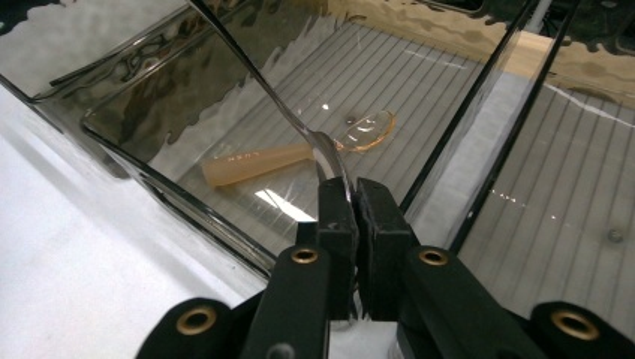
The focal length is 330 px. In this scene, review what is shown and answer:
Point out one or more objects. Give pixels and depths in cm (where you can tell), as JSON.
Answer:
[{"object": "metal spoon", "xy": [262, 83]}, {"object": "pale orange plastic spoon", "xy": [258, 163], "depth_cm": 21.0}]

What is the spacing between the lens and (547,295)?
0.543 feet

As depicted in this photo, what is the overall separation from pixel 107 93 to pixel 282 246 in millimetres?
135

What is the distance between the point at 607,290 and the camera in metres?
0.16

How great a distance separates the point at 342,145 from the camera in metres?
0.23

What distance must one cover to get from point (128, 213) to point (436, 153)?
0.645ft

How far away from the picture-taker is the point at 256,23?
0.22m

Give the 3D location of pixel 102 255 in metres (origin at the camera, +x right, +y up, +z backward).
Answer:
(-0.133, -0.046, -0.200)

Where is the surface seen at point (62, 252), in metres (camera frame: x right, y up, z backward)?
(-0.161, -0.045, -0.204)

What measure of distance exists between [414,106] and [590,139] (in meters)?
0.12

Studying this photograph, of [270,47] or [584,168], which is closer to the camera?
[584,168]

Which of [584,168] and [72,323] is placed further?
[584,168]

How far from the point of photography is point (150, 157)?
20.1 centimetres

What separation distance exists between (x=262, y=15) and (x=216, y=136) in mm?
92

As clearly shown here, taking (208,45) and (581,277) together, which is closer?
(581,277)

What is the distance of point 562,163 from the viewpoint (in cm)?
20.8

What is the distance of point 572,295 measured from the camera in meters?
0.17

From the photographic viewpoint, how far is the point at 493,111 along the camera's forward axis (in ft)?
0.78
